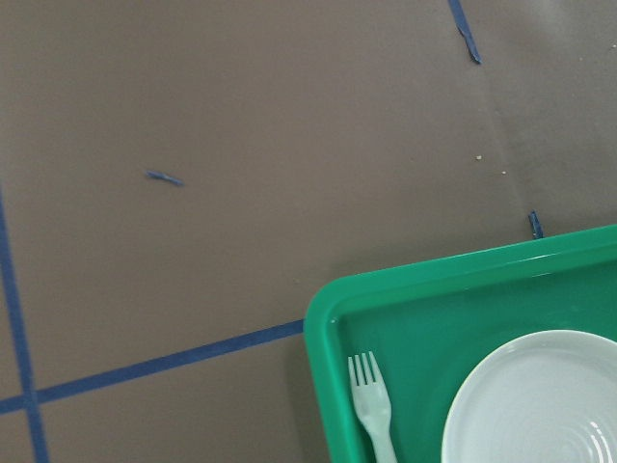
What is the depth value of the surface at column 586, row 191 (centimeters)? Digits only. 35.6
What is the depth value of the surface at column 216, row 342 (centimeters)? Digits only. 32.4
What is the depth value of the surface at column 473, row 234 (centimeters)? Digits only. 34.6
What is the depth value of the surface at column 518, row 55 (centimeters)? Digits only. 37.6
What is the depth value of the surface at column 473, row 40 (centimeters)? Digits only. 37.8
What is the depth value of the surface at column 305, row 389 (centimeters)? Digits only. 32.1
